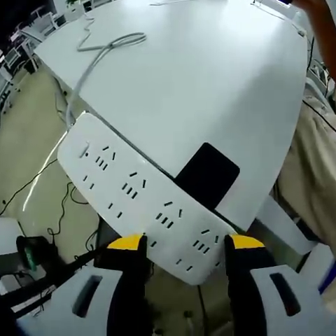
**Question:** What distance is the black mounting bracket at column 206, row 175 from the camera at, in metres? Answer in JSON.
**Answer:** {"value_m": 0.144}

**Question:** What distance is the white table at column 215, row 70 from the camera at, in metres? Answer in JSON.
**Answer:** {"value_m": 0.180}

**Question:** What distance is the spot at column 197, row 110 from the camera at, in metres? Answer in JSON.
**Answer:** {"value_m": 0.162}

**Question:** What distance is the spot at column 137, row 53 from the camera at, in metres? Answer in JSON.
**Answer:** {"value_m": 0.196}

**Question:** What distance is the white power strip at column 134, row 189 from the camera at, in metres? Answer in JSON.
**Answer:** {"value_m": 0.132}

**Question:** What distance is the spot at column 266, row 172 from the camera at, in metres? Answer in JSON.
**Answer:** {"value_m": 0.143}

